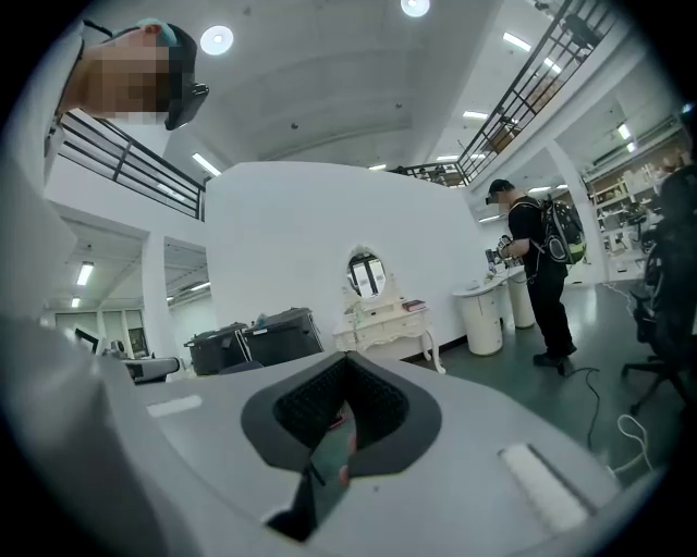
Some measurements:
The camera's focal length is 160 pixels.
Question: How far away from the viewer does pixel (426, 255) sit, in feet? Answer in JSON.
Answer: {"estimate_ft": 6.1}

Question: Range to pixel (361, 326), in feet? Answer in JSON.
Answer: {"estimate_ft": 4.9}

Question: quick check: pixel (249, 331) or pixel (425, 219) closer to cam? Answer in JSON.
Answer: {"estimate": "pixel (249, 331)"}

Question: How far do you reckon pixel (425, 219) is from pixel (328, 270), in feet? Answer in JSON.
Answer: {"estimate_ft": 4.5}

